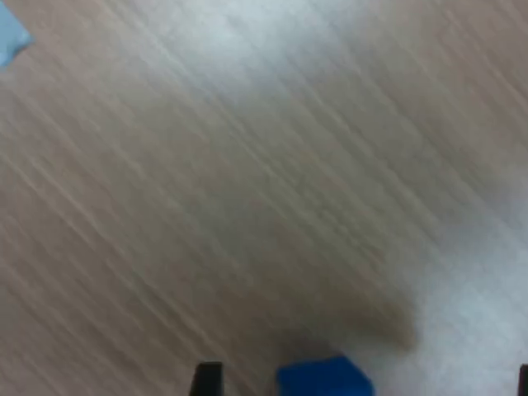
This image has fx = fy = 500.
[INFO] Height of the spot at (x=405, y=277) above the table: 0.0 cm
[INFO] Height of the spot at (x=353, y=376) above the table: 1.7 cm
